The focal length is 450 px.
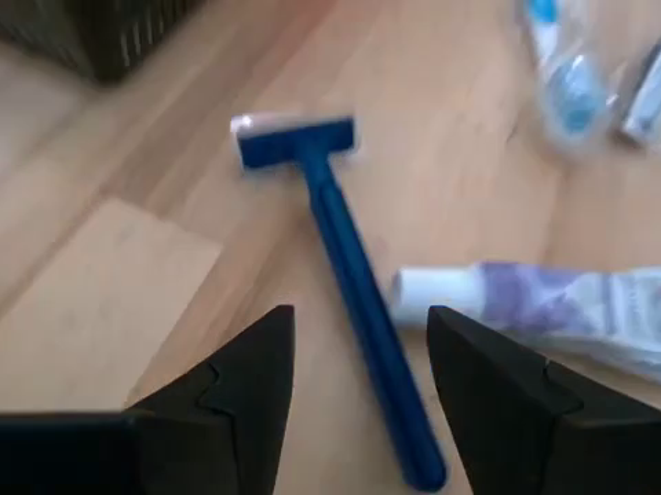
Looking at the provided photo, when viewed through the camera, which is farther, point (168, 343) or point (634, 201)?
point (634, 201)

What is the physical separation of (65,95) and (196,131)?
0.158 feet

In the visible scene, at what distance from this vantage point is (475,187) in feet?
0.528

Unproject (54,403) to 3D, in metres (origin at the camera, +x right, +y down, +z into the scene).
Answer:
(-0.070, 0.040, 0.111)

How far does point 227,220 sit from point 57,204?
52 mm

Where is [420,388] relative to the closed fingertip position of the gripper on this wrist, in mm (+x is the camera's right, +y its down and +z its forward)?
(17, 20, 16)

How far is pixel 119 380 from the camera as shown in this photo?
0.379 feet

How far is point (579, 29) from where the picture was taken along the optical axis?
213 mm

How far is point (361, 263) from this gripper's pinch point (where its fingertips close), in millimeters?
23

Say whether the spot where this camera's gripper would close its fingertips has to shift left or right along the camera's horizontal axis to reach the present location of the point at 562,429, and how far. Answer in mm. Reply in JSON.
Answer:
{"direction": "right", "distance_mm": 21}

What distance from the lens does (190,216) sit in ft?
0.459

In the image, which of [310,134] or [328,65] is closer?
[310,134]

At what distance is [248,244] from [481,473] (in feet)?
0.293

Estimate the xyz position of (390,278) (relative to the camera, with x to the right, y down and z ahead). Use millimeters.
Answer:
(19, 10, 140)

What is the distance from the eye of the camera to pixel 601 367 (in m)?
0.134

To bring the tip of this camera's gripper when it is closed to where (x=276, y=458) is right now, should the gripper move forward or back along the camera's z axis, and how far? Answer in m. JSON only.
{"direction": "back", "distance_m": 0.023}

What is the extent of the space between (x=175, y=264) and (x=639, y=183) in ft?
0.567

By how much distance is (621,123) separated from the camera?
18.6cm

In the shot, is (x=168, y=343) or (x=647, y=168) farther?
(x=647, y=168)

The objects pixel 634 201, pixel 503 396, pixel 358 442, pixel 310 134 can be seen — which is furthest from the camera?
pixel 634 201

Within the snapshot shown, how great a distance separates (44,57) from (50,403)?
4.76 inches

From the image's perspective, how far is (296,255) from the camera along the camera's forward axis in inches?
5.47

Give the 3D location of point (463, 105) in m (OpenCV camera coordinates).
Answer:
(0.053, -0.057, 0.179)

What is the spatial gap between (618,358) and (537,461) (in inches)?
3.11

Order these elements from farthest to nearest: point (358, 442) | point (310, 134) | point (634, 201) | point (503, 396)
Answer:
point (634, 201)
point (310, 134)
point (358, 442)
point (503, 396)

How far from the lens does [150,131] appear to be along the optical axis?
0.502 feet

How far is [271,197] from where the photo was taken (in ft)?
0.483
